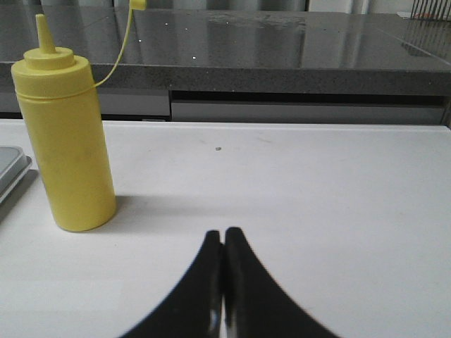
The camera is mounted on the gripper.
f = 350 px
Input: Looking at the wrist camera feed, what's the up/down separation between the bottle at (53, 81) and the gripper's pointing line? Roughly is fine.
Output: You need 0.03 metres up.
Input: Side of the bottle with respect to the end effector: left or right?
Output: Left.
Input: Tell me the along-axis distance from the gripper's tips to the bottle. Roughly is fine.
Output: Looks like 0.18 metres.
